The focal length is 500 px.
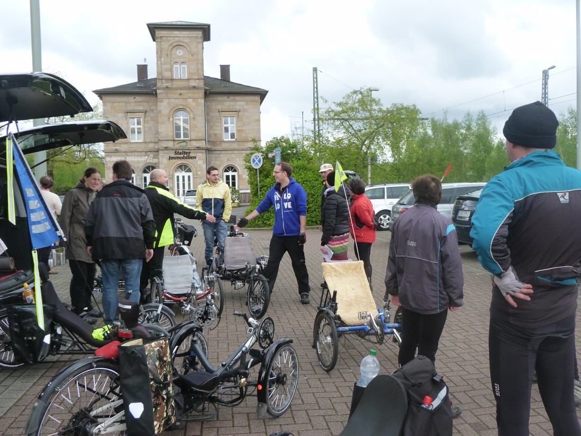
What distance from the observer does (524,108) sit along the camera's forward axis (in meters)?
2.74

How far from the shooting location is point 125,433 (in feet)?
9.83

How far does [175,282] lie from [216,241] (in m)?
3.30

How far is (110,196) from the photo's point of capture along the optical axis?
557 cm

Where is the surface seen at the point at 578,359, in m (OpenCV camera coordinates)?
(2.88, 1.42, 5.04)

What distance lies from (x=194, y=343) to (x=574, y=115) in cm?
3496

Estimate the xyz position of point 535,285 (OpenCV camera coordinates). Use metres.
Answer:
(1.29, 0.35, 2.65)

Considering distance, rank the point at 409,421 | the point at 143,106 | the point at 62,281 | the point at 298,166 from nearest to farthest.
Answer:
the point at 409,421 → the point at 62,281 → the point at 298,166 → the point at 143,106

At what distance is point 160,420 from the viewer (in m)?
3.02

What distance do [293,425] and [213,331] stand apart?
2.66m

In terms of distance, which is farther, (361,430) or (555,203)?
(555,203)

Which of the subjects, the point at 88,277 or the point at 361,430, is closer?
the point at 361,430

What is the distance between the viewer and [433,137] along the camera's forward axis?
44250mm

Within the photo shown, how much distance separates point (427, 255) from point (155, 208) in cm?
438

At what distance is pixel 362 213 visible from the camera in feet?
23.6

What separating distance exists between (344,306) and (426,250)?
5.50ft

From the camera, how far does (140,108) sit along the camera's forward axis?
49812 millimetres

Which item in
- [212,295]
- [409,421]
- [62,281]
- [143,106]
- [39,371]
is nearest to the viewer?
[409,421]

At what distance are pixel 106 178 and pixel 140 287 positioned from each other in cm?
4264

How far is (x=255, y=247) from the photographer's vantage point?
588 inches

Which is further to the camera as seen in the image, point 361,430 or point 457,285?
point 457,285

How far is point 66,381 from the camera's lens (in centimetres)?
281

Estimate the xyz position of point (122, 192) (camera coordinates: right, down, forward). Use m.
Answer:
(-1.88, -0.28, 5.62)
